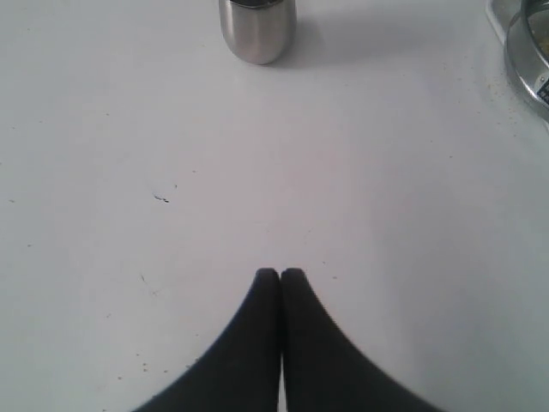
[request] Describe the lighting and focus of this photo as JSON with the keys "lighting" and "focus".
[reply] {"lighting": "soft, with faint shadows", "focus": "mostly clear"}
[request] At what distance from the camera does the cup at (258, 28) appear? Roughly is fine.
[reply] The z-distance from the camera to the cup at (258, 28) is 38 cm.
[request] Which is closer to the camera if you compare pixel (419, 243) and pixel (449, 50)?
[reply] Of the two, pixel (419, 243) and pixel (449, 50), the one nearest the camera is pixel (419, 243).
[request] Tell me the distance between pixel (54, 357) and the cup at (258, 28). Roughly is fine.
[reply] The direct distance between pixel (54, 357) and the cup at (258, 28) works out to 31 cm.
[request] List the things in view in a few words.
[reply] Metal cup-like container, round metal-rimmed item, pale surface with dark marks, black gripper fingers
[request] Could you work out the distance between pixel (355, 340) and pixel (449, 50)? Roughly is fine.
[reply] A string stretched from pixel (355, 340) to pixel (449, 50) would measure 31 cm.
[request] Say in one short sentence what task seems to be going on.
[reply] The gripper is above a mostly empty surface, perhaps about to reach for one of the metal items, but no clear task is visible yet.
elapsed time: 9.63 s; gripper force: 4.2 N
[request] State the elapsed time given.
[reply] 9.63 s
